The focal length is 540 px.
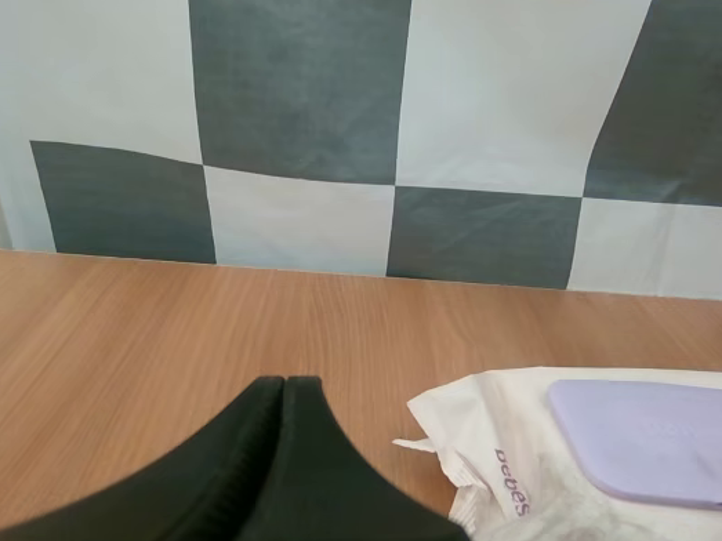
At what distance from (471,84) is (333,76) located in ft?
0.336

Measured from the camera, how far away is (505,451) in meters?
0.238

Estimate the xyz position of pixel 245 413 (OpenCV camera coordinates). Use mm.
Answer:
(-22, 27, 102)

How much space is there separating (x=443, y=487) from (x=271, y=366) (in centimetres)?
14.4

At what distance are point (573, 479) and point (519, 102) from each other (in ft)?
0.959

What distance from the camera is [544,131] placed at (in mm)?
415

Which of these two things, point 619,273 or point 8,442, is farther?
point 619,273

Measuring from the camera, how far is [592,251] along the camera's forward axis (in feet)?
1.507

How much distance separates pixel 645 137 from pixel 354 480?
1.393ft

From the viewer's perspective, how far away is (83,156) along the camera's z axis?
0.435 m

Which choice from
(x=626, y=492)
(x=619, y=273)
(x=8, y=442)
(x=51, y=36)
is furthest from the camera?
(x=619, y=273)

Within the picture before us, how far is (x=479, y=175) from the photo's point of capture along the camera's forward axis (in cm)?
43.4

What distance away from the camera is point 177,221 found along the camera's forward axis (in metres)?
0.459

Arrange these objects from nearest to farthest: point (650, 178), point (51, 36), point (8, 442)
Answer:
point (8, 442) → point (51, 36) → point (650, 178)

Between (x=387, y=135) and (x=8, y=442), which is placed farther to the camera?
(x=387, y=135)

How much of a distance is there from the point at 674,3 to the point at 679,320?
0.240 metres

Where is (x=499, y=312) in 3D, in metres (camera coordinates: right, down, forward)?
(0.113, 0.035, 0.441)

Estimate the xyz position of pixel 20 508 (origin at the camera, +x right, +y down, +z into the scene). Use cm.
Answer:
(-16.5, 11.6, 25.2)

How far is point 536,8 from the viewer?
14.64 inches

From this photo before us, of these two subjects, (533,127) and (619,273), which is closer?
(533,127)

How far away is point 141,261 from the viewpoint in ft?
1.537

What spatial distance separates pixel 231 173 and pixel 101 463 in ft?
0.792

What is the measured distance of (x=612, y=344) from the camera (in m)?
0.407
